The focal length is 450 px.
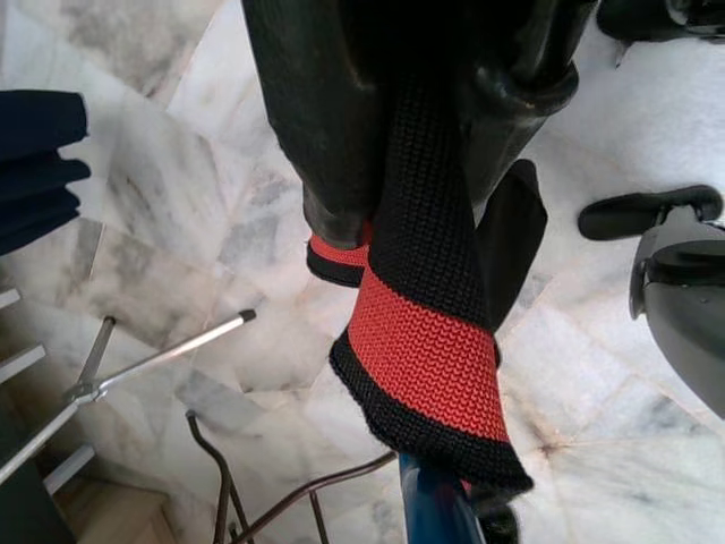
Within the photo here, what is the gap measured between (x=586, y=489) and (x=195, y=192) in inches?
40.52

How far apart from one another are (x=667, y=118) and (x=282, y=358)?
0.851 meters

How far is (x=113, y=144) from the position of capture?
37.15 inches

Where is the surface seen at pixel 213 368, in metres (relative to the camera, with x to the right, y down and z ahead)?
(-0.376, 0.220, 1.122)

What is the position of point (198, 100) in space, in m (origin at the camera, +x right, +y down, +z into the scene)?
(-0.313, -0.347, 0.846)

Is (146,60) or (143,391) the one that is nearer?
(146,60)

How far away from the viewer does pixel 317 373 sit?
1.024 meters

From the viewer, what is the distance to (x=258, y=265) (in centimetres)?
95.3

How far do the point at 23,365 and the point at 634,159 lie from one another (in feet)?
5.031

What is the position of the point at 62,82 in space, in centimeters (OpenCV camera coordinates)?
(-62.7, -41.8, 92.1)

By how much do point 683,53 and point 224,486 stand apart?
1.140 meters

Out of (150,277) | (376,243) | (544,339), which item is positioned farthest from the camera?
(150,277)

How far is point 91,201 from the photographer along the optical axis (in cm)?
102.2

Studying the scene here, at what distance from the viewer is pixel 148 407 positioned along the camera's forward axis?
1270 mm

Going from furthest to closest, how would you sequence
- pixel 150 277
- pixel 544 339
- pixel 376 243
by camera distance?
pixel 150 277
pixel 544 339
pixel 376 243

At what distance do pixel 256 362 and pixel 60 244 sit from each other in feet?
1.910

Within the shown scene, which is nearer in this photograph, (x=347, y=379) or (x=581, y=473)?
(x=347, y=379)

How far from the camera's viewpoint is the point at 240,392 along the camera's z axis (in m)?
1.128

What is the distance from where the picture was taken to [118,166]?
0.962 meters

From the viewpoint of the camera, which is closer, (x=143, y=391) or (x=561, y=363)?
(x=561, y=363)

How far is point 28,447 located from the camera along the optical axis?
75.9cm

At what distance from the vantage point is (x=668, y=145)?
2.092 feet

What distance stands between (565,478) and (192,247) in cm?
94.7
